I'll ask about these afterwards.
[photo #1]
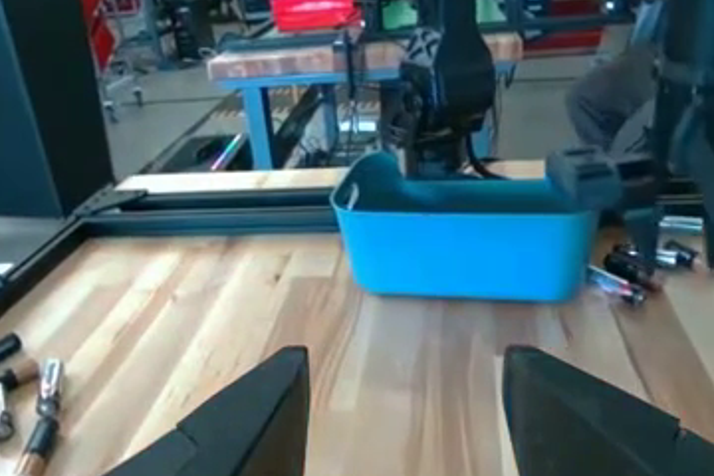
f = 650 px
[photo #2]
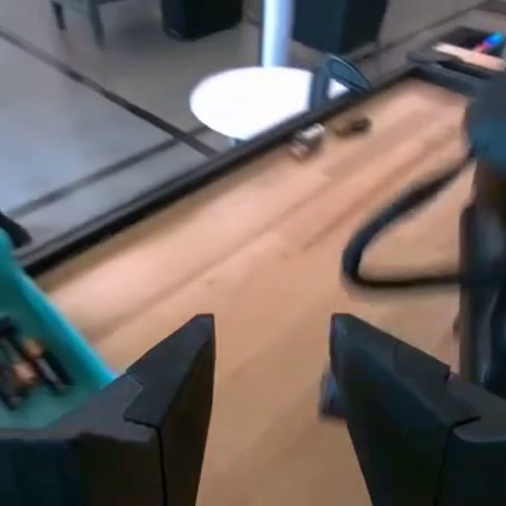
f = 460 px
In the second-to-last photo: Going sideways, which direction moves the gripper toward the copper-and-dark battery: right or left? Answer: Left.
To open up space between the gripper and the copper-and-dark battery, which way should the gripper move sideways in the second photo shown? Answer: Right.
